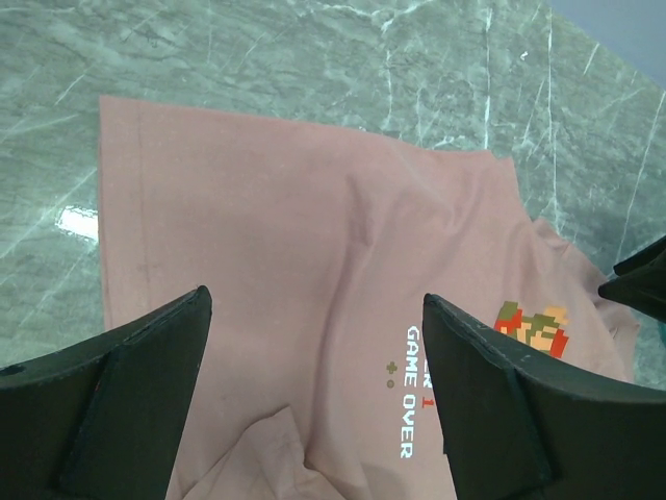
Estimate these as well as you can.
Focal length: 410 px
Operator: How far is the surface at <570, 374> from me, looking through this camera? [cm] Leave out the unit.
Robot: 7.8
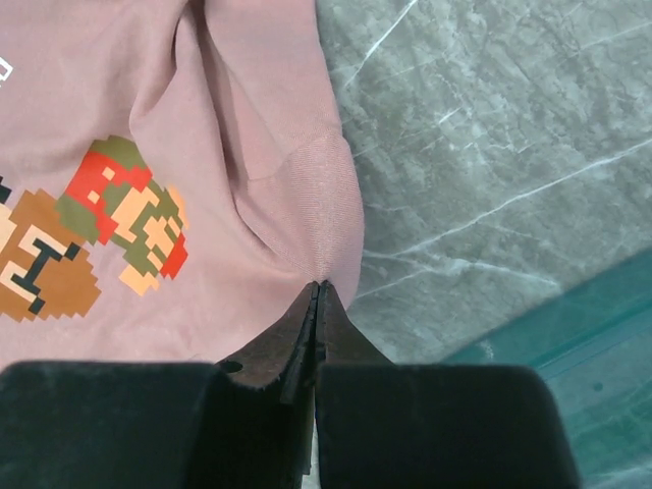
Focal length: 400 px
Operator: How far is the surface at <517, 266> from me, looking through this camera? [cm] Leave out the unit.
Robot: 29.8
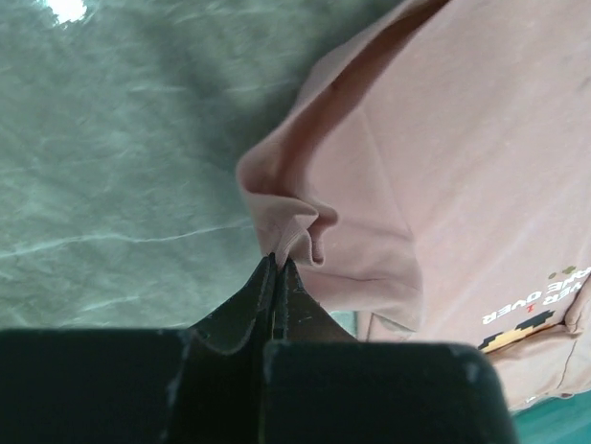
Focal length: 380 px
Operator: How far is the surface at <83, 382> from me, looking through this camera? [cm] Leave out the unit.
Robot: 3.1
